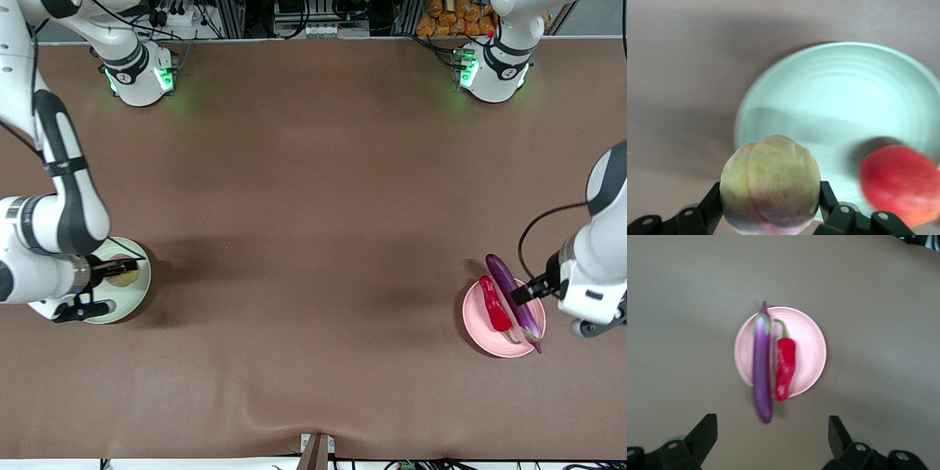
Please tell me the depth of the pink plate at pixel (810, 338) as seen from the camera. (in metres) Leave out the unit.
0.420
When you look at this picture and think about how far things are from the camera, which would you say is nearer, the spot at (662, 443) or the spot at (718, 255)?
spot at (718, 255)
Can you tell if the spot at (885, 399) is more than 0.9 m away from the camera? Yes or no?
No
